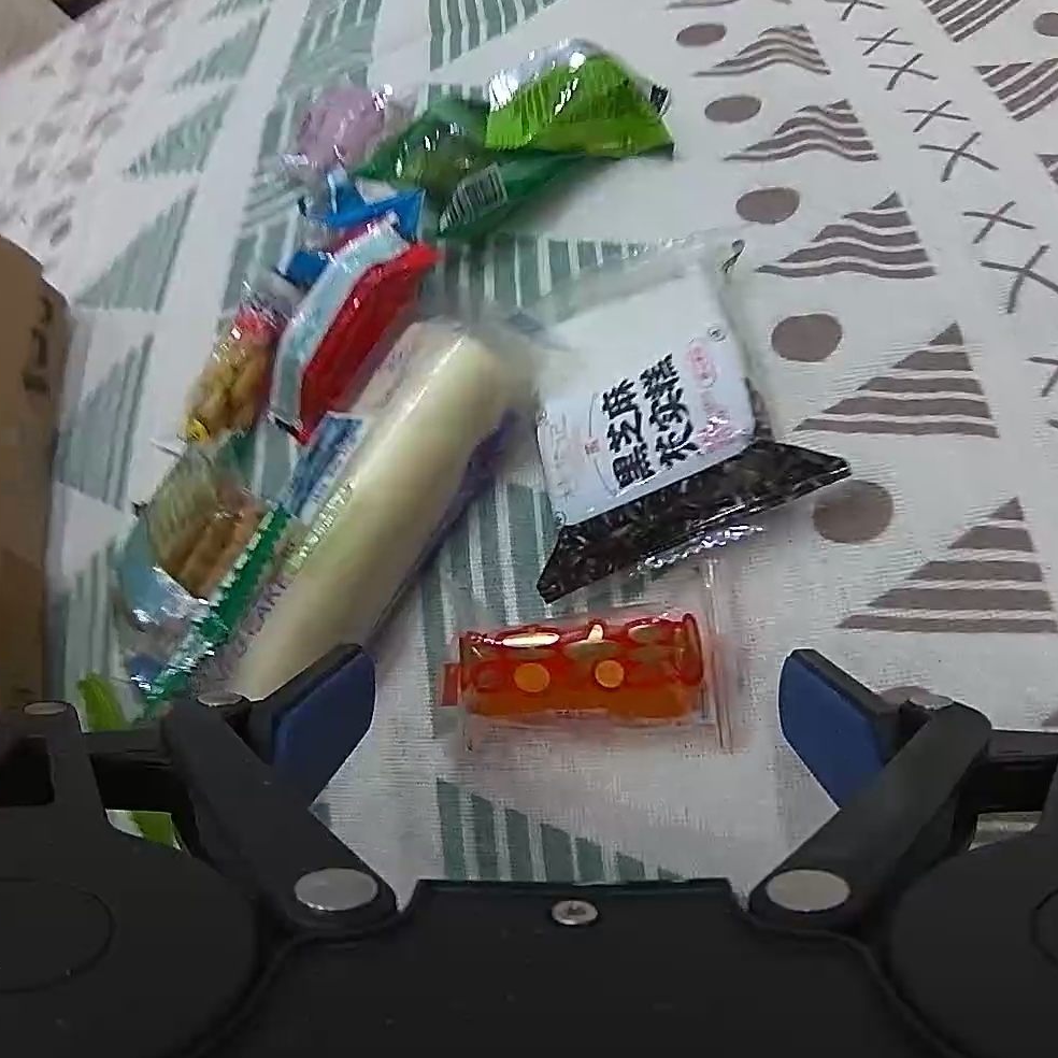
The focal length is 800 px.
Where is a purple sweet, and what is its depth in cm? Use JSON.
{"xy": [343, 124], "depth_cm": 24.7}
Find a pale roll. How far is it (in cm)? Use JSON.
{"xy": [391, 500], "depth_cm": 16.6}
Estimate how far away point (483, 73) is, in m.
0.27
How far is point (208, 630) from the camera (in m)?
0.16
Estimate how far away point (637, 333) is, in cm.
16.9
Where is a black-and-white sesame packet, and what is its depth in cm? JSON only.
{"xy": [660, 414], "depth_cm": 15.5}
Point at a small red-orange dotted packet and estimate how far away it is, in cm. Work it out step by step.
Location: (590, 672)
Opposite edges: (571, 619), (576, 720)
Size in pixels = √((576 − 571)² + (720 − 619)²) = 101 px
True size ≈ 1.8 cm
Distance from the camera = focal length × true size ÷ size in pixels = 800 × 1.8 ÷ 101 = 14.3 cm
